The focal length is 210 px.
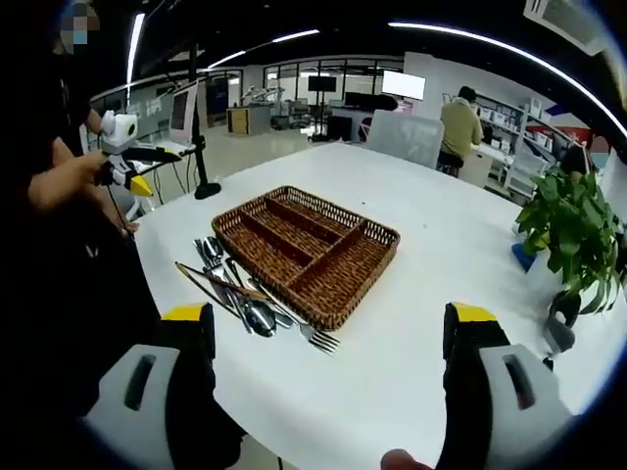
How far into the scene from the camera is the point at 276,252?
427 mm

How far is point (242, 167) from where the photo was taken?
3042mm

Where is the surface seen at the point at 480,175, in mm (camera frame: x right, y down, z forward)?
(2118, -588, 2192)

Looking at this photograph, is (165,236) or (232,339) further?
(165,236)

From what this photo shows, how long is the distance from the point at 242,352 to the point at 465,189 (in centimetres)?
111.5

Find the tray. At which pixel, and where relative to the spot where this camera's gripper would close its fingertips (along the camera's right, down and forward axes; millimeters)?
[382,235], offset (121, -18, 334)

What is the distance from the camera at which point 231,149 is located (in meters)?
3.866

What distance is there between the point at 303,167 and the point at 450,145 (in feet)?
6.010

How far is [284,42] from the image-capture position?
387.6 centimetres

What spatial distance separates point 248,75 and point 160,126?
3.122 meters

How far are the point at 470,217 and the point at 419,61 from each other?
463.6cm

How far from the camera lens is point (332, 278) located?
379 mm

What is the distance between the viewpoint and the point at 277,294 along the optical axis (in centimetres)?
33.2

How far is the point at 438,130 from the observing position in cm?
96.2

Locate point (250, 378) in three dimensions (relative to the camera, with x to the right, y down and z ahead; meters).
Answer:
(-0.102, 0.221, 0.209)

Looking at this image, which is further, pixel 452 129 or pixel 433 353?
pixel 452 129

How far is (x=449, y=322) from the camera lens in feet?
0.268

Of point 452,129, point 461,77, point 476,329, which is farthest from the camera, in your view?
point 461,77
